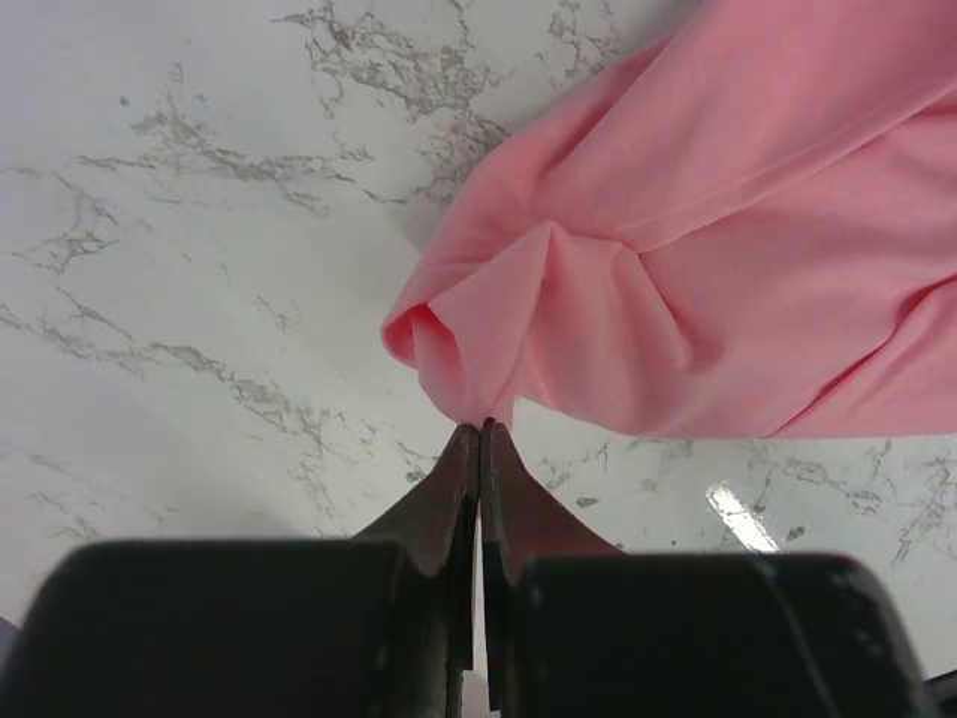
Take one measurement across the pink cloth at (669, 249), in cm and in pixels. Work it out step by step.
True span ≈ 14.1 cm
Endpoints: (669, 42), (669, 436)
Span in pixels = 436 − 42 = 394 px
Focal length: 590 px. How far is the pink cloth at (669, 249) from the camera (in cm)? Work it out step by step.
Distance from the camera = focal length × true span / span in pixels = 590 × 14.1 / 394 = 21.1 cm
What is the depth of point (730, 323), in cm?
21.6
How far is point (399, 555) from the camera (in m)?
0.039
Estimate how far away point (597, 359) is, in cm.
22.1
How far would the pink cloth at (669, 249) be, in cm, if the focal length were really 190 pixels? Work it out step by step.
Distance from the camera = focal length × true span / span in pixels = 190 × 14.1 / 394 = 6.8 cm
